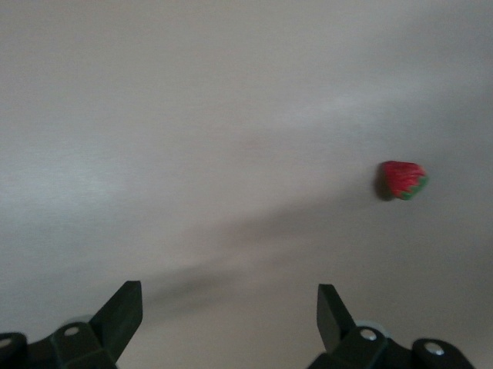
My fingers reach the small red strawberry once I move 14.4 cm right, 6.2 cm up and 9.4 cm forward.
